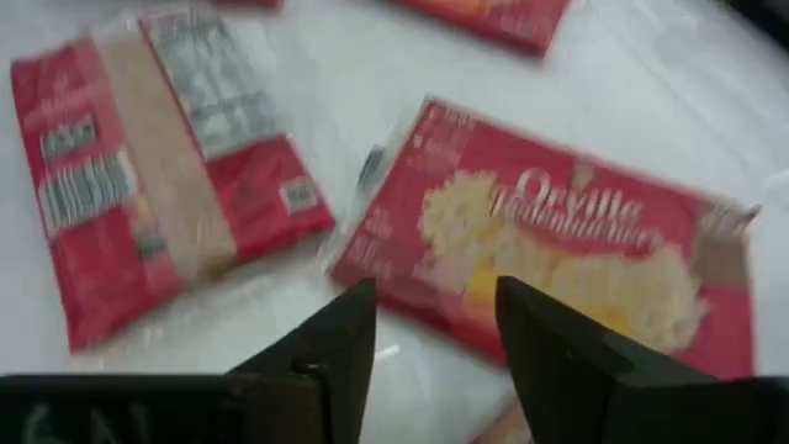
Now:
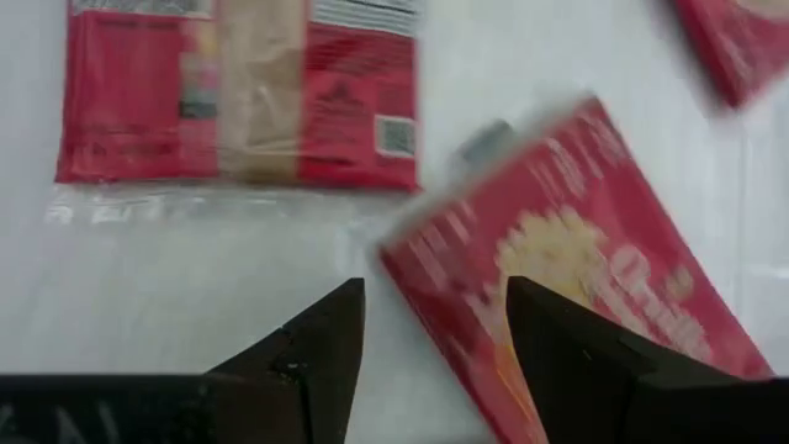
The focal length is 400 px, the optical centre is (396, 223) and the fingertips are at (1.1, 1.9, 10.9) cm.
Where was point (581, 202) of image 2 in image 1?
[463, 164]
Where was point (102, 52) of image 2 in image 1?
[76, 252]
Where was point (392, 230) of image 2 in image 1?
[336, 258]
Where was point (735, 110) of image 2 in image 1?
[541, 57]
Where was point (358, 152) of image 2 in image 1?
[276, 218]
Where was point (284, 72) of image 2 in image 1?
[201, 197]
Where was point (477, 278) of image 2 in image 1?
[416, 253]
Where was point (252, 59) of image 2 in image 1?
[176, 202]
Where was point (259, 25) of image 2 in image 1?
[173, 181]
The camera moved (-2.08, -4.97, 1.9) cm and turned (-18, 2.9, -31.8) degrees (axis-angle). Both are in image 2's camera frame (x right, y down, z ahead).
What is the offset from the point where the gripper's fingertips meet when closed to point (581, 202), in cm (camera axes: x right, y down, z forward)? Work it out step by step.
In image 1: (463, 164)
Lens distortion: small
Without the rotation = (463, 164) rotated by (18, -2.9, 31.8) degrees = (506, 77)
Shift in y = 77 - 202 = -125 px
Pixels from centre = 77 - 223 = -146 px
Depth = (focal length * move down - pixels from centre * move ahead) / shift = (400 * (-4.97) - (-146) * 1.9) / (-125) = (-1988 - (-277.4)) / (-125) = -1710.6 / (-125) = 13.7 cm
Right of the camera = (x - centre x) * depth / focal length = (581 - 396) * 13.7 / 400 = 6.3 cm
Down from the camera = (y - centre y) * depth / focal length = (202 - 223) * 13.7 / 400 = -0.7 cm
Offset = (right, down, depth) - fingertips = (6.3, -0.7, 13.7) - (1.1, 1.9, 10.9) = (5.2, -2.6, 2.8) cm
Would closing now pinch that exact spot? no
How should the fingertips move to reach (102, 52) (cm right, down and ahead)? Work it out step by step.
In image 1: (76, 252)
Lens distortion: small
Without the rotation = (76, 252) rotated by (18, -2.9, 31.8) degrees = (81, -80)
Shift in y = -80 - 52 = -132 px
Pixels from centre = -80 - 223 = -303 px
Depth = (focal length * move down - pixels from centre * move ahead) / shift = (400 * (-4.97) - (-303) * 1.9) / (-132) = (-1988 - (-575.7)) / (-132) = -1412.3 / (-132) = 10.7 cm
Right of the camera = (x - centre x) * depth / focal length = (102 - 396) * 10.7 / 400 = -7.9 cm
Down from the camera = (y - centre y) * depth / focal length = (52 - 223) * 10.7 / 400 = -4.6 cm
Offset = (right, down, depth) - fingertips = (-7.9, -4.6, 10.7) - (1.1, 1.9, 10.9) = (-9.0, -6.5, -0.2) cm
Would closing now pinch that exact spot? no
